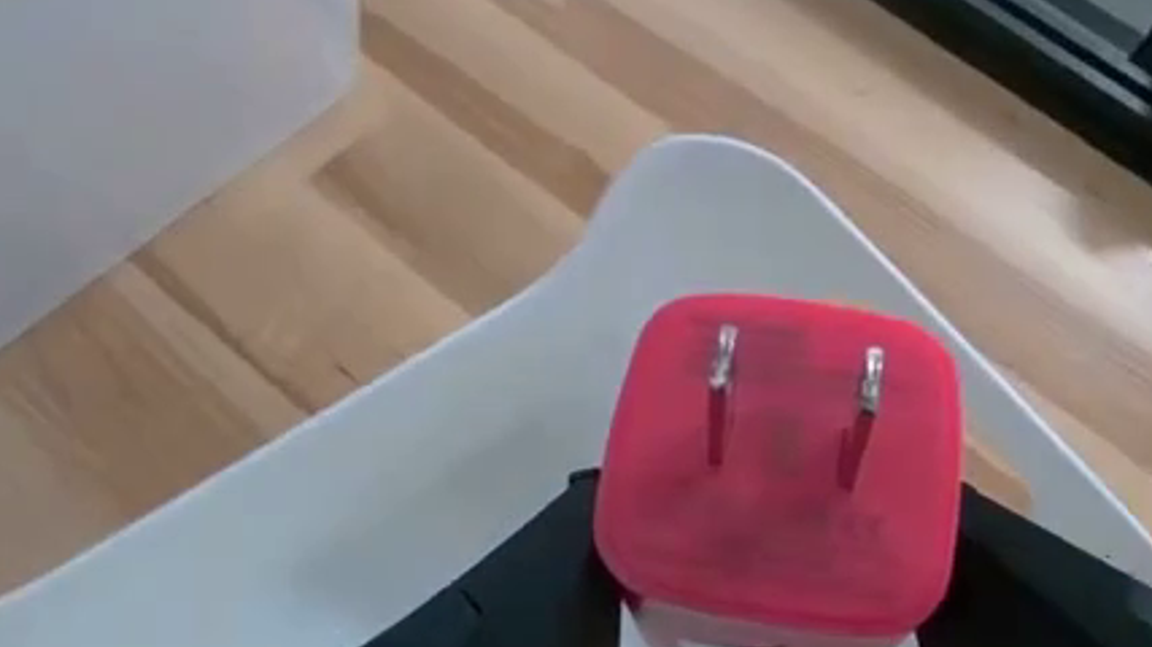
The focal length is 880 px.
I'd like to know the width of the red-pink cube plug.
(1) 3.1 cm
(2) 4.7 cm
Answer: (1) 3.1 cm
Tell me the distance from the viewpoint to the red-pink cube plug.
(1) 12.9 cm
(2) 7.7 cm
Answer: (2) 7.7 cm
